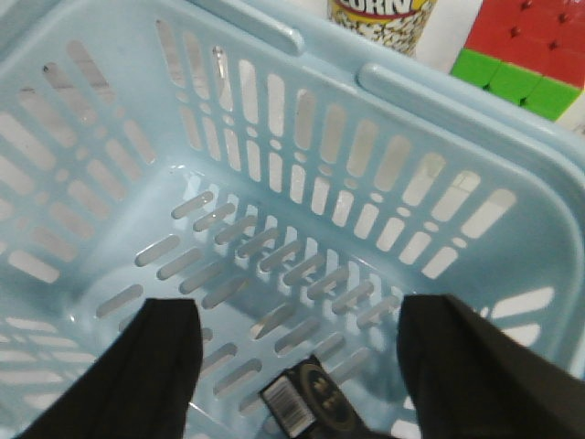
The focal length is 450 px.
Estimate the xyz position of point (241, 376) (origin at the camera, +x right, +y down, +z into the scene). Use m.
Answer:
(-0.034, 0.120, 0.324)

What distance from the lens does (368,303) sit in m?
0.35

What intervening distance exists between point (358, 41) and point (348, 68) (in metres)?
0.01

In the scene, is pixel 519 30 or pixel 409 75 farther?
pixel 519 30

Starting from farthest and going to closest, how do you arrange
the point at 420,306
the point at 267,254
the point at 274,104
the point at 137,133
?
the point at 267,254 > the point at 137,133 > the point at 274,104 > the point at 420,306

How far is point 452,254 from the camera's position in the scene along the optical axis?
0.973 feet

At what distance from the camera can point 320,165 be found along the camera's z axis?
29.1 centimetres

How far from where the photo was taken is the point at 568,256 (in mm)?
198

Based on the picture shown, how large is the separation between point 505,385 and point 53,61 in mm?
254

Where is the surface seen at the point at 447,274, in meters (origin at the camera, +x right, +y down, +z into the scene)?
(0.108, 0.045, 0.309)

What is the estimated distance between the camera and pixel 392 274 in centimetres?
35.1

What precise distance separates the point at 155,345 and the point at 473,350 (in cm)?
6.3

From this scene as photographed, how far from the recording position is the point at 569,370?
16.3 cm

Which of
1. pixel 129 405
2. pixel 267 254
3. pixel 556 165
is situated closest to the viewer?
pixel 129 405

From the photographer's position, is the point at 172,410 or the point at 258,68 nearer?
the point at 172,410

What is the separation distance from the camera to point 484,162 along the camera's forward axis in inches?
8.40

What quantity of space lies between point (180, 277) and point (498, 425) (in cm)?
30.4

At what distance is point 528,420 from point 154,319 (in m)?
0.07

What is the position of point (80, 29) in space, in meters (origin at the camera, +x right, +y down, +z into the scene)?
(-0.112, -0.096, 0.244)

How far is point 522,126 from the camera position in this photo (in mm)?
197

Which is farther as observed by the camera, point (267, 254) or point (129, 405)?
point (267, 254)

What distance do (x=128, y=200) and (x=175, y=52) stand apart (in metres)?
0.14

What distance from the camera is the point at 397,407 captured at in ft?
1.00
